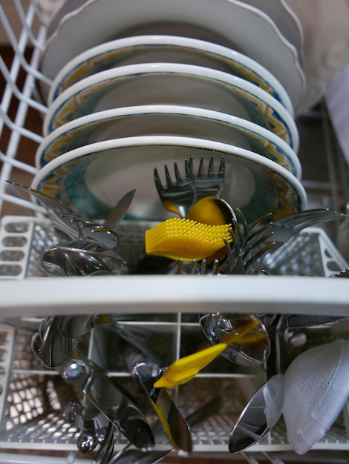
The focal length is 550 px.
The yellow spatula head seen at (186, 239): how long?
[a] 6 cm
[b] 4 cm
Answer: [a] 6 cm
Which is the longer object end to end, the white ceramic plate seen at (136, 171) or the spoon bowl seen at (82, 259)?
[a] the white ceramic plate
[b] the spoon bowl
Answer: [a] the white ceramic plate
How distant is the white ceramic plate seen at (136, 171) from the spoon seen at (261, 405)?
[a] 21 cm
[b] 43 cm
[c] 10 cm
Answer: [a] 21 cm
